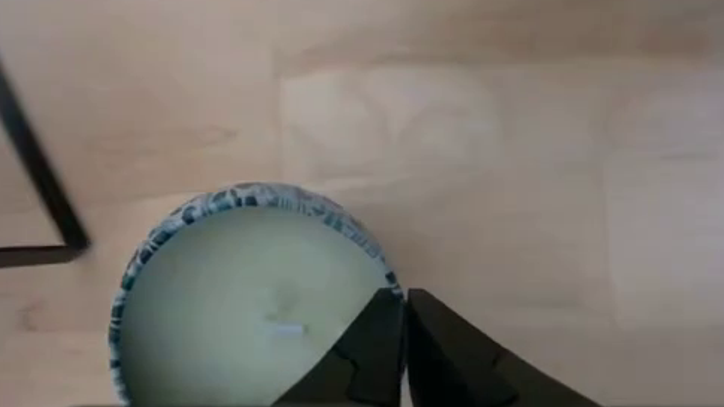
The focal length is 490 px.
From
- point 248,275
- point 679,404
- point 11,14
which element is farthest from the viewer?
point 11,14

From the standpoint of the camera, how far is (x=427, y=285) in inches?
5.76

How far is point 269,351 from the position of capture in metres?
0.097

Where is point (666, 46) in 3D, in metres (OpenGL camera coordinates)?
(0.082, 0.042, -0.133)

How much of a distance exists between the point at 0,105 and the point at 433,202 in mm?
188

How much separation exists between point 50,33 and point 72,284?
10.3 cm

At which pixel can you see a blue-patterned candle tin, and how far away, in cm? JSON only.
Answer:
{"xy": [245, 297], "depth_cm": 9.4}

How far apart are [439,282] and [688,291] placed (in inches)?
2.58

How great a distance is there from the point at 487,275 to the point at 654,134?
5.9 centimetres

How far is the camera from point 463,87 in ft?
0.484

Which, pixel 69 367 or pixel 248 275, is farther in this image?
pixel 69 367

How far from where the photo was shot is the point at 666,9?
133 millimetres

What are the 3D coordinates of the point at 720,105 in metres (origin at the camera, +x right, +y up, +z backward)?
(0.094, 0.026, -0.128)

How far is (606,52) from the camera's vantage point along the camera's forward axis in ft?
0.449

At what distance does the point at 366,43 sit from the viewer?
0.157 m

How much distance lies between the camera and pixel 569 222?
136 mm

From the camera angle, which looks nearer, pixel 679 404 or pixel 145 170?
pixel 679 404

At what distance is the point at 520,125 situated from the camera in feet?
0.466
